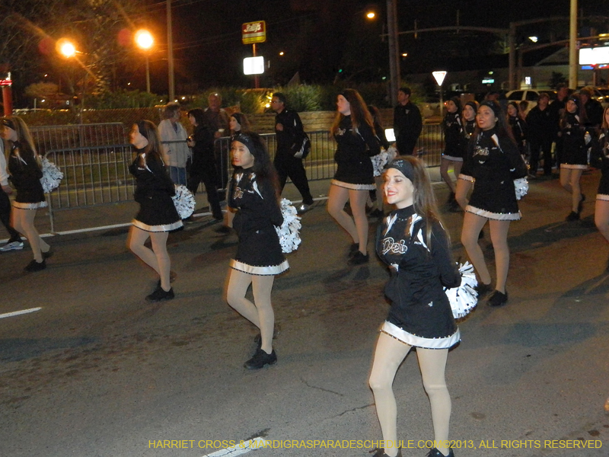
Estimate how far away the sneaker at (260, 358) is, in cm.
572.0
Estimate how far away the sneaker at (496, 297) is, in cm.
721.2
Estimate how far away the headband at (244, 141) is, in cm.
548.0
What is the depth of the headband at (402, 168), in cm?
400.0
